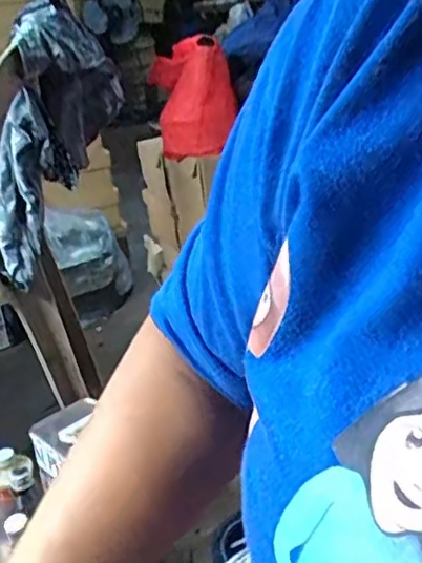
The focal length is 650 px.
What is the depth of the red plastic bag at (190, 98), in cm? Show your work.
Edges: (184, 38), (209, 156)
Actual size ≈ 20.8 cm
Apparent size = √((209 − 184)² + (156 − 38)²) = 121 px
Depth = focal length × actual size / apparent size = 650 × 20.8 / 121 = 111.7 cm
